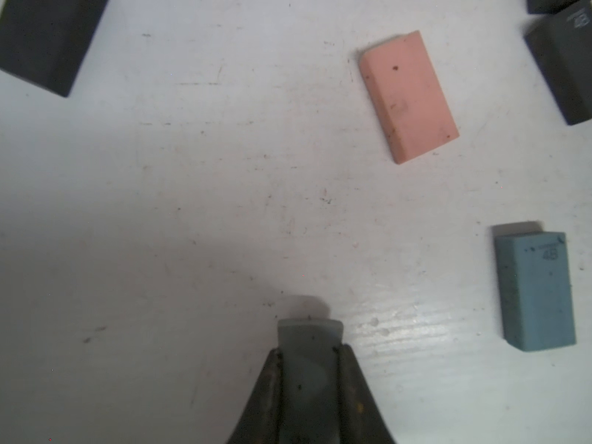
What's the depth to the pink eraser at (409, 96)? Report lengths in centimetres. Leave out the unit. 9.6
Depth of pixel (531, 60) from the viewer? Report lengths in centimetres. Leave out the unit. 10.6
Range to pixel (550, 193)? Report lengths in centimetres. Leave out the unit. 10.6
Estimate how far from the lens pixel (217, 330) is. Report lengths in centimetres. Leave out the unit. 10.4
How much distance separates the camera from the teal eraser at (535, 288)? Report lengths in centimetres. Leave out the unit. 9.8
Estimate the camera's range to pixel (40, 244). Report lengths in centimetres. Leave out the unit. 10.2
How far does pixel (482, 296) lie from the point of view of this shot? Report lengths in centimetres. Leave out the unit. 10.6
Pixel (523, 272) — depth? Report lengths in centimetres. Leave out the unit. 9.8
